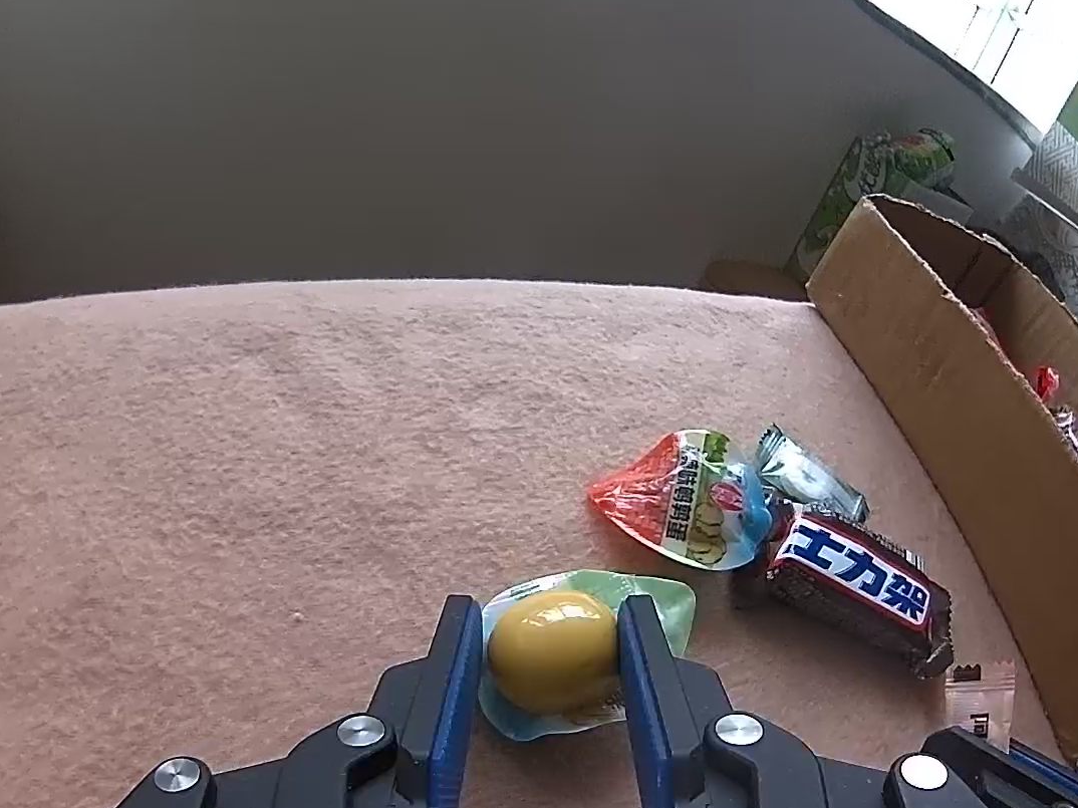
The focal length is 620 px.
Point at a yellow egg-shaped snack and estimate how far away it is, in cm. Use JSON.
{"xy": [552, 649], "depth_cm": 11.4}
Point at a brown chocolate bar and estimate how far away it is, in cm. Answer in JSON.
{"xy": [831, 568], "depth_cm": 15.0}
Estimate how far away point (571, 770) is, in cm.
11.9
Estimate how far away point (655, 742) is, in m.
0.078
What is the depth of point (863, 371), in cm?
25.2
